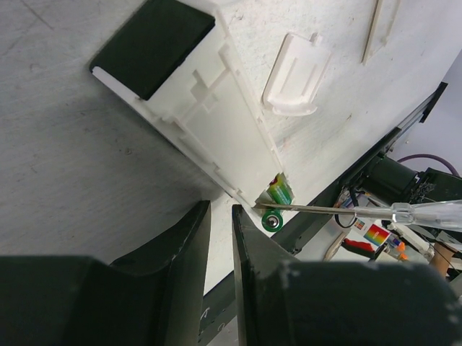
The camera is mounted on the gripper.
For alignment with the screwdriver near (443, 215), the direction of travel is right.
